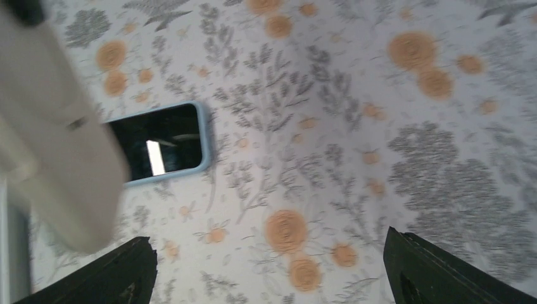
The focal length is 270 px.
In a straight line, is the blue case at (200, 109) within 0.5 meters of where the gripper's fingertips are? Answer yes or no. yes
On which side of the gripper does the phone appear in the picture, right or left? left
